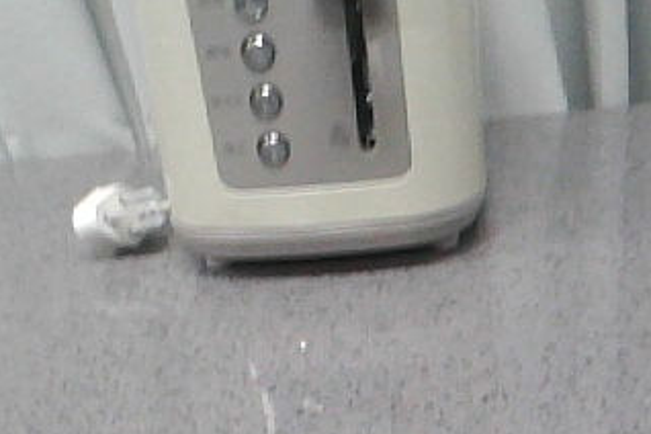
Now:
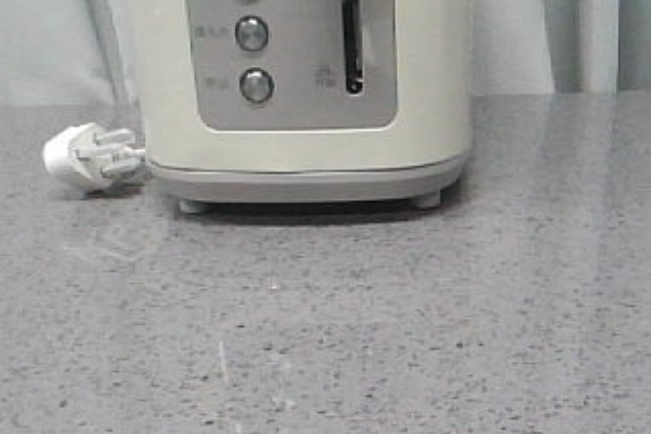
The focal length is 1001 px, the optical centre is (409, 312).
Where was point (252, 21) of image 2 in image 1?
[266, 89]
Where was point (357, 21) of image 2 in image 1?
[367, 84]
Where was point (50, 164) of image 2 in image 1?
[79, 228]
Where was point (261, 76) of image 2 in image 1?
[277, 139]
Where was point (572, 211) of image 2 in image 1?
[589, 244]
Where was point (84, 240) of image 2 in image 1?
[117, 302]
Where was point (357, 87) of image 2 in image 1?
[370, 144]
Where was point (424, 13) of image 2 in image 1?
[433, 65]
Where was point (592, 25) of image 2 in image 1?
[601, 42]
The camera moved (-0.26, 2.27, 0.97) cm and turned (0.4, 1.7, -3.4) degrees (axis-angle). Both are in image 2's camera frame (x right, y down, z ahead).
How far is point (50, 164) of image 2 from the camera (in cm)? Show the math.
Same point in image 1: (79, 228)
Lens distortion: small
Without the rotation = (79, 228) rotated by (-0.4, -1.7, 3.4) degrees = (51, 214)
Shift in y = 214 − 164 = 50 px
Pixels from centre = 214 − 312 = -98 px
Depth = (focal length × move down − pixels from centre × move ahead) ÷ shift = (1001 × 2.27 − (-98) × 0.97) ÷ 50 = (2272.27 − (-95.06)) ÷ 50 = 2367.33 ÷ 50 = 47.3 cm
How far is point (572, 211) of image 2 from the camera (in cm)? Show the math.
Same point in image 1: (589, 244)
Lens distortion: small
Without the rotation = (589, 244) rotated by (-0.4, -1.7, 3.4) degrees = (562, 261)
Shift in y = 261 − 211 = 50 px
Pixels from centre = 261 − 312 = -51 px
Depth = (focal length × move down − pixels from centre × move ahead) ÷ shift = (1001 × 2.27 − (-51) × 0.97) ÷ 50 = (2272.27 − (-49.47)) ÷ 50 = 2321.74 ÷ 50 = 46.4 cm
